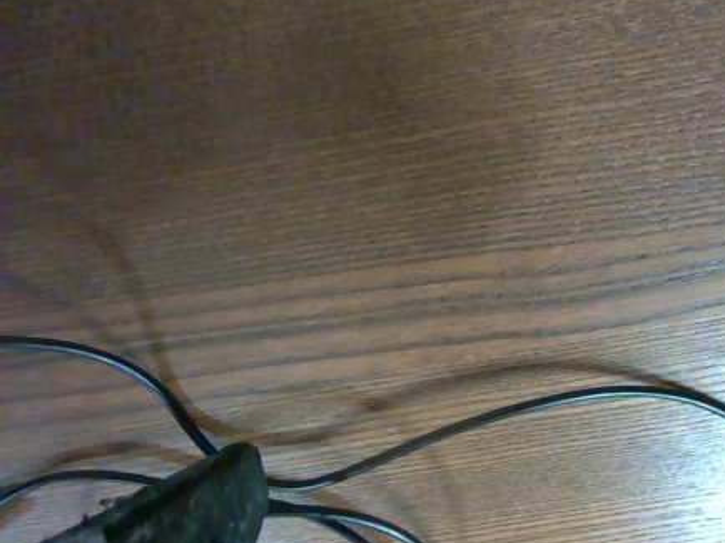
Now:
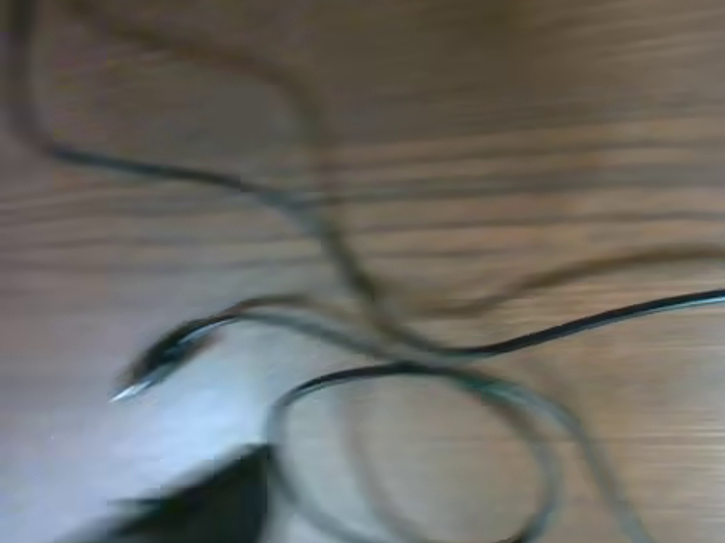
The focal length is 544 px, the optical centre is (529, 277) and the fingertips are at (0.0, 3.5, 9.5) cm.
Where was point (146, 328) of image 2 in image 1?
out of view
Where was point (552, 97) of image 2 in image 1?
[366, 243]
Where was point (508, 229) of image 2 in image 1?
[340, 360]
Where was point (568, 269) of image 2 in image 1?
[401, 392]
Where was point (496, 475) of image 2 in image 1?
out of view
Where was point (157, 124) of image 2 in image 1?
out of view
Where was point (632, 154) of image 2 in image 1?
[443, 286]
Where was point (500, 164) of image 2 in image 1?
[327, 301]
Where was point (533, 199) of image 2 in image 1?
[360, 331]
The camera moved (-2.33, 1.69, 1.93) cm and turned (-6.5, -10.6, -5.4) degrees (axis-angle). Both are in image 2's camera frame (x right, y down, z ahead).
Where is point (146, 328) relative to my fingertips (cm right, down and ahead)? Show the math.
Same point in image 1: out of view, so can't triangulate
Depth ≈ 21.0 cm
Right of the camera ≈ -15.0 cm
Down from the camera ≈ 2.0 cm
Offset = (right, down, depth) − fingertips = (-15.0, 2.0, 21.0) − (0.0, 3.5, 9.5) = (-15.0, -1.5, 11.5) cm
Is that point where the fingertips would close? no
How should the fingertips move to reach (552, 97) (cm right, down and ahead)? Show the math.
Same point in image 1: (366, 243)
Lens distortion: small
Without the rotation = (366, 243) rotated by (6.5, 10.6, 5.4) degrees = (476, 172)
Parallax in x = 476 − 552 = -76 px
Pixels from centre = 476 − 529 = -53 px
Depth = (focal length × move right − pixels from centre × move ahead) ÷ parallax = (544 × (-2.33) − (-53) × 1.93) ÷ (-76) = (-1267.52 − (-102.29)) ÷ (-76) = -1165.23 ÷ (-76) = 15.3 cm
Right of the camera = (x − centre x) × depth ÷ focal length = (552 − 529) × 15.3 ÷ 544 = 0.6 cm
Down from the camera = (y − centre y) × depth ÷ focal length = (97 − 277) × 15.3 ÷ 544 = -5.1 cm
Offset = (right, down, depth) − fingertips = (0.6, -5.1, 15.3) − (0.0, 3.5, 9.5) = (0.6, -8.6, 5.8) cm
Is that point where the fingertips would close? no
